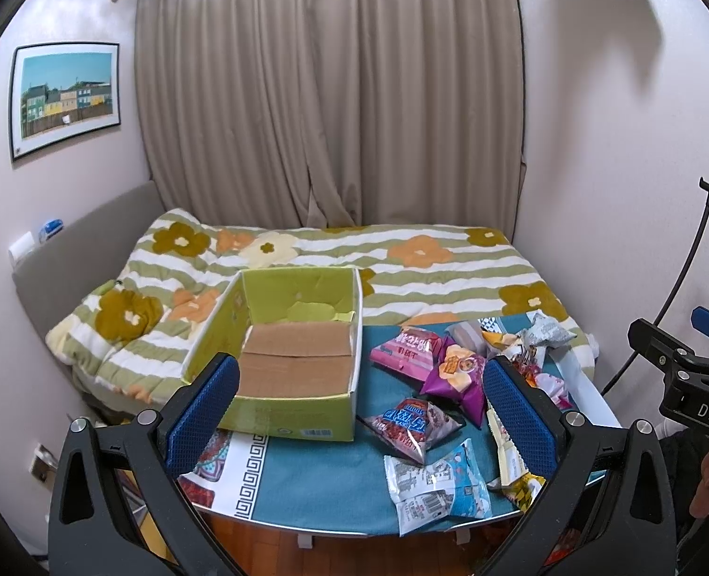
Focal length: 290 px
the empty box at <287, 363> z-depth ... 55.2 cm
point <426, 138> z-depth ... 134.2 cm
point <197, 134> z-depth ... 122.9 cm
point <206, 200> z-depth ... 143.9 cm
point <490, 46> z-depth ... 95.0 cm
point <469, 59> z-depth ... 103.7 cm
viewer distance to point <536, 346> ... 47.6 cm
